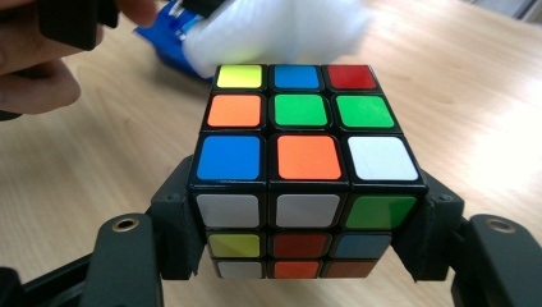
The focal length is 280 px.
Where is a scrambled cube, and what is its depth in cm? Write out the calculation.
Position in the image: (301, 154)
Edges: (191, 171), (419, 171)
Apparent size = 419 - 191 = 228 px
Physical size ≈ 5.8 cm
Distance from the camera = focal length * physical size / apparent size = 280 * 5.8 / 228 = 7.1 cm
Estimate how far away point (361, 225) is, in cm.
7.8
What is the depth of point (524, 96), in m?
0.26
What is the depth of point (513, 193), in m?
0.19
